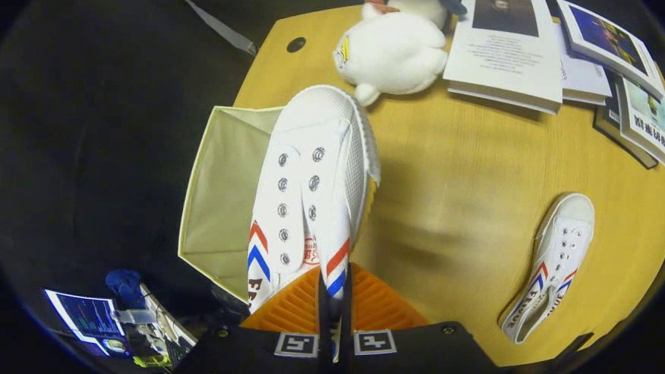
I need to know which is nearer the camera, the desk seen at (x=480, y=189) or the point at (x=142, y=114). Pretty sure it's the desk seen at (x=480, y=189).
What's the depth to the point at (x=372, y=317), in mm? Maybe 91 millimeters.
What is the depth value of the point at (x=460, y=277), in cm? The point at (x=460, y=277) sits about 27.3 centimeters away.
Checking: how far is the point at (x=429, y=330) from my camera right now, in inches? Estimated at 2.7 inches.
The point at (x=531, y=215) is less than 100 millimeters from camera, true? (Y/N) N.
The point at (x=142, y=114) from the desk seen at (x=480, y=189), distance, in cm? About 88.0 centimeters apart.
